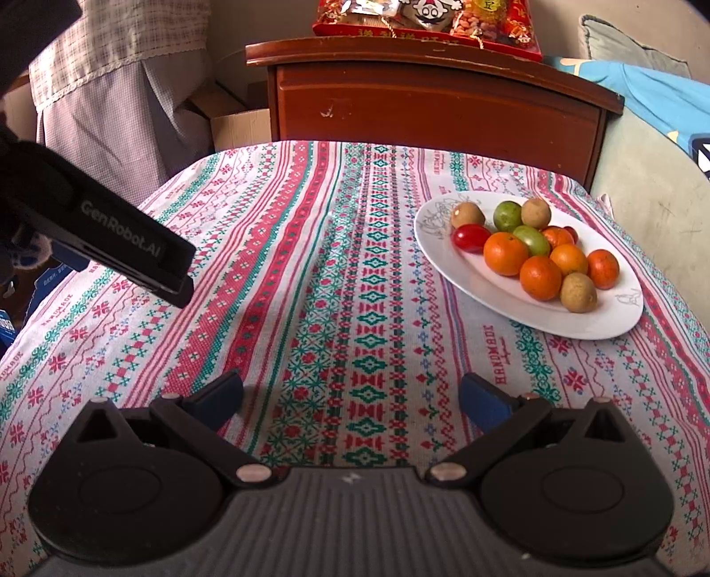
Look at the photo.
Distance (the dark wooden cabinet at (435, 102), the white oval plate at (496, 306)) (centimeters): 28.1
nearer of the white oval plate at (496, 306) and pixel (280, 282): white oval plate at (496, 306)
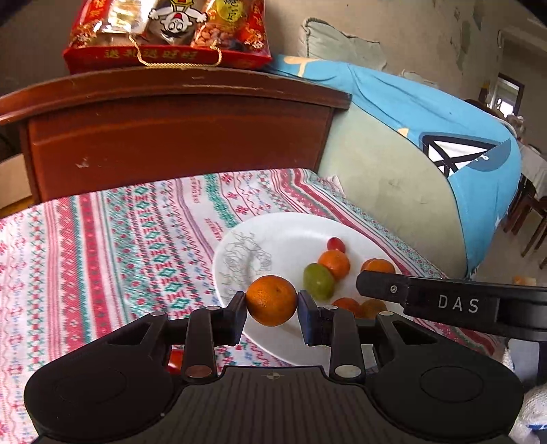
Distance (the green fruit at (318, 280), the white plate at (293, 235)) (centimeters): 8.8
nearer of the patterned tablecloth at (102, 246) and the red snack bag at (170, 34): patterned tablecloth
